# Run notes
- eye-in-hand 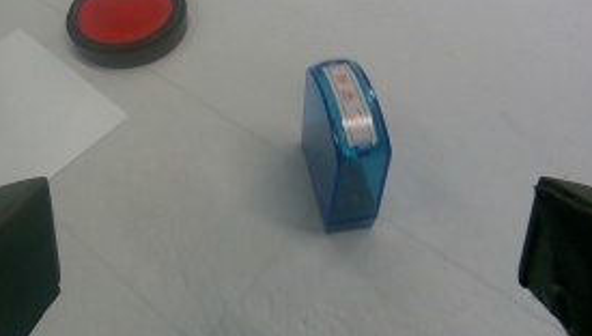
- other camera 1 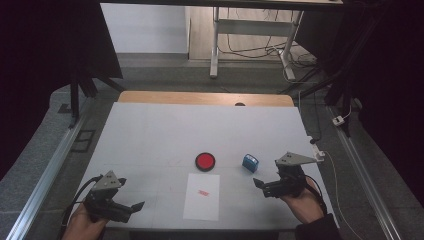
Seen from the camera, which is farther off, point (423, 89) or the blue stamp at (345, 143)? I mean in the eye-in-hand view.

point (423, 89)

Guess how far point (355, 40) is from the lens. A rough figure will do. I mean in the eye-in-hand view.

0.27 metres

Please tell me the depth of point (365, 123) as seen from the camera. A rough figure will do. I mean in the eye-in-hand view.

0.17 metres

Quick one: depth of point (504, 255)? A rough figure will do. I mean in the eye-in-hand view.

0.20 metres

